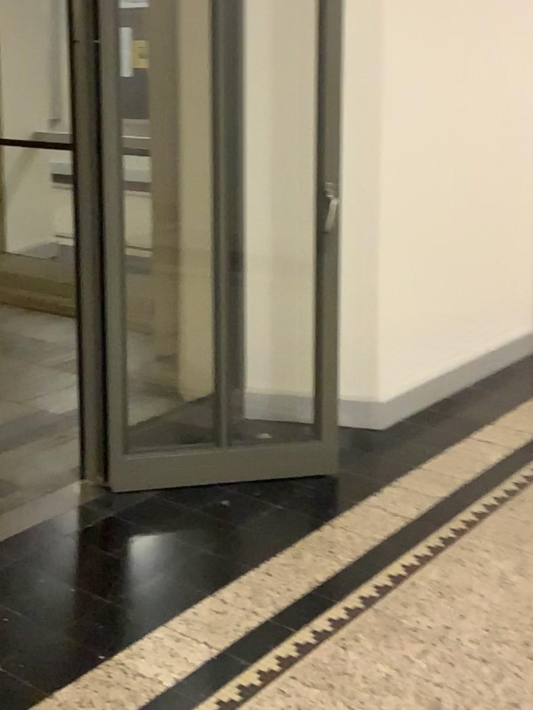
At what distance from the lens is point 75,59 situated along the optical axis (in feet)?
11.2

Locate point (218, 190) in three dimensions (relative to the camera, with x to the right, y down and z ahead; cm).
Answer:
(-17, -57, 372)

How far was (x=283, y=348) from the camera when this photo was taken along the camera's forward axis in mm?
4501

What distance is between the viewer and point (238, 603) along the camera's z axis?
10.2ft

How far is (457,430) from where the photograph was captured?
4468mm

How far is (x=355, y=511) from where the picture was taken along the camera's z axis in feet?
12.1

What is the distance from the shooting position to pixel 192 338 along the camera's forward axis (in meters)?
4.25

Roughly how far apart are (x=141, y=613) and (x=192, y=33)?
1822 mm

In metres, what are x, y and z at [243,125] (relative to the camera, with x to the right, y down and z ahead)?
(-0.09, -0.89, 4.13)

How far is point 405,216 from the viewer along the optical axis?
4.43 metres

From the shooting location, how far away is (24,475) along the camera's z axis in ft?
13.0

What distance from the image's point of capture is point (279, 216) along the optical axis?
430 centimetres

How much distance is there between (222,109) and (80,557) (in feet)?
4.99

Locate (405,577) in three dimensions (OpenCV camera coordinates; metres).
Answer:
(0.41, 0.64, 3.29)
